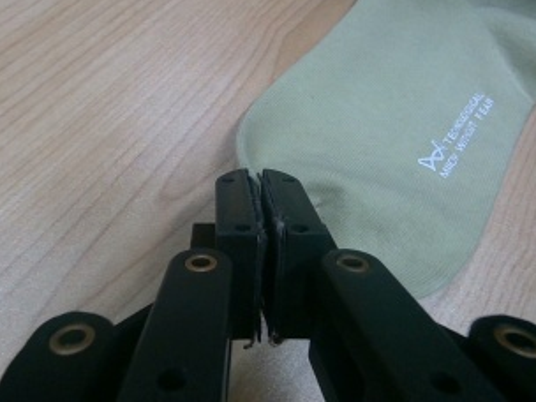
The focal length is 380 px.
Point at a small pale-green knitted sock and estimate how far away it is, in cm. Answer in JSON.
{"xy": [388, 120], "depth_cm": 11.9}
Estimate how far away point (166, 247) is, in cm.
11.0
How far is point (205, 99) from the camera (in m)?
0.132
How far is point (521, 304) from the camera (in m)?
0.112
